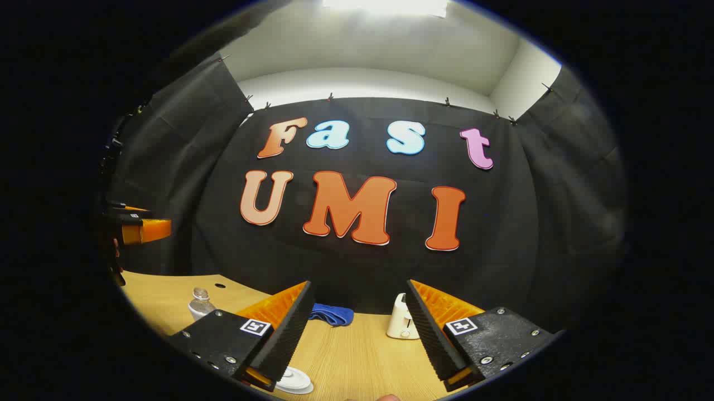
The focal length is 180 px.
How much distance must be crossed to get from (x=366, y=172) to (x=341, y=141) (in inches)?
9.48

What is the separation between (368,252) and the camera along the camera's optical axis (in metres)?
0.685

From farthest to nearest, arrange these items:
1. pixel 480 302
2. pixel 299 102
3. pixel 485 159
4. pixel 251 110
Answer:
pixel 251 110 → pixel 299 102 → pixel 485 159 → pixel 480 302

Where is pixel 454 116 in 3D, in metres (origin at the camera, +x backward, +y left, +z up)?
(-0.812, -0.568, 0.600)

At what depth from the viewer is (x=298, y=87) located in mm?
1096

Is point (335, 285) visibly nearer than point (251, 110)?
Yes

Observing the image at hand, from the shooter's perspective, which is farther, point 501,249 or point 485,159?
point 485,159

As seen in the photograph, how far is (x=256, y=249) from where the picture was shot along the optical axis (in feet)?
2.317

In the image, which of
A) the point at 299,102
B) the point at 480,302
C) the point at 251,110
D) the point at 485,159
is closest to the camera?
the point at 480,302

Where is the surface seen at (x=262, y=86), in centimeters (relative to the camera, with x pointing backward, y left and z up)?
(-113.1, 92.7, 129.5)

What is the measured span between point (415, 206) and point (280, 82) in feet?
5.459

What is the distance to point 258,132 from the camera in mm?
932

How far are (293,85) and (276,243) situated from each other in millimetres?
1421

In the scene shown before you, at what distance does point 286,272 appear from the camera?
68.5 cm

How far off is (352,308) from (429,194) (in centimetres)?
65.1

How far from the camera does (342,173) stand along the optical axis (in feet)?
2.534

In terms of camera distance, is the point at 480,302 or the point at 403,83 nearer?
the point at 480,302

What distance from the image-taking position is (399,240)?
67.9cm

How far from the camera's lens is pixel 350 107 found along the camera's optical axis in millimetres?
898

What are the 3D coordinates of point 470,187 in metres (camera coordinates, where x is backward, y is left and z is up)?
(-0.667, -0.490, 0.089)

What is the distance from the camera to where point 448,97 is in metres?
1.038

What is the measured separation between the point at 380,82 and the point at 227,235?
1558 mm

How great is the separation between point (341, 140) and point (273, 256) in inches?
27.67
